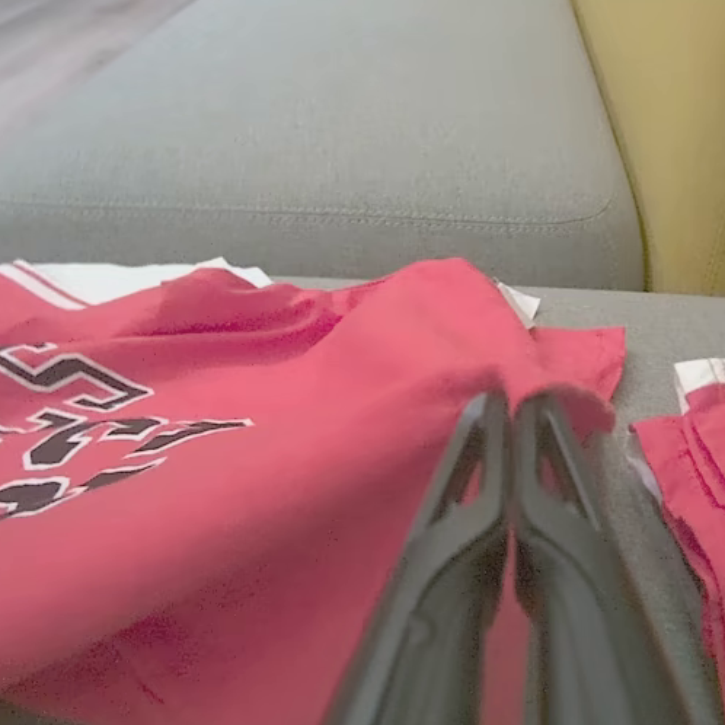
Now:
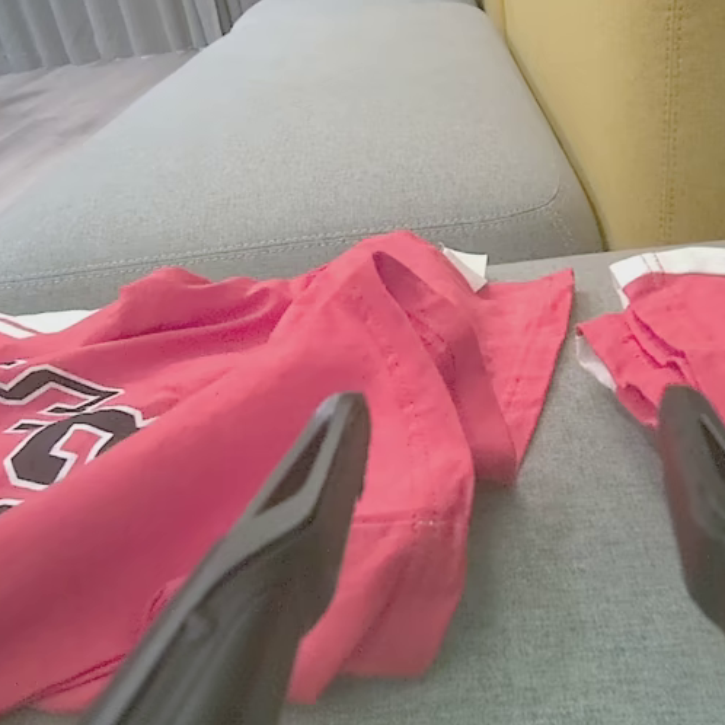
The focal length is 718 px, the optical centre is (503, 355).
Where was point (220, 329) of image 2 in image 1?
[257, 338]
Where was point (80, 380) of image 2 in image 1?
[111, 374]
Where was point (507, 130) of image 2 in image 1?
[566, 121]
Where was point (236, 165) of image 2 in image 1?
[283, 115]
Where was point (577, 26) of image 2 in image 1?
[659, 29]
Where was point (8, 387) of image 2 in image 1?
[36, 373]
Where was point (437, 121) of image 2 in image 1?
[496, 99]
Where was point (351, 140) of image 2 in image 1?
[405, 107]
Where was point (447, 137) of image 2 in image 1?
[504, 120]
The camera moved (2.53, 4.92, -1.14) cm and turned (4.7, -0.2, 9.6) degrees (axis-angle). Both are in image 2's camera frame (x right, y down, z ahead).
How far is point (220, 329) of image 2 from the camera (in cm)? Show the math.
In image 1: (257, 338)
Lens distortion: small
Without the rotation = (257, 338) rotated by (-4.7, 0.2, -9.6) degrees = (264, 438)
Parallax in y = 438 - 329 = 109 px
Pixels from centre = 438 - 355 = 83 px
Depth = (focal length * move down - pixels from centre * move ahead) / parallax = (718 * 4.92 - 83 * (-1.14)) / 109 = (3532.56 - (-94.62)) / 109 = 3627.18 / 109 = 33.3 cm
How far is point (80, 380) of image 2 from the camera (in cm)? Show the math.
In image 1: (111, 374)
Lens distortion: small
Without the rotation = (111, 374) rotated by (-4.7, 0.2, -9.6) degrees = (124, 498)
Parallax in y = 498 - 380 = 118 px
Pixels from centre = 498 - 355 = 143 px
Depth = (focal length * move down - pixels from centre * move ahead) / parallax = (718 * 4.92 - 143 * (-1.14)) / 118 = (3532.56 - (-163.02)) / 118 = 3695.58 / 118 = 31.3 cm
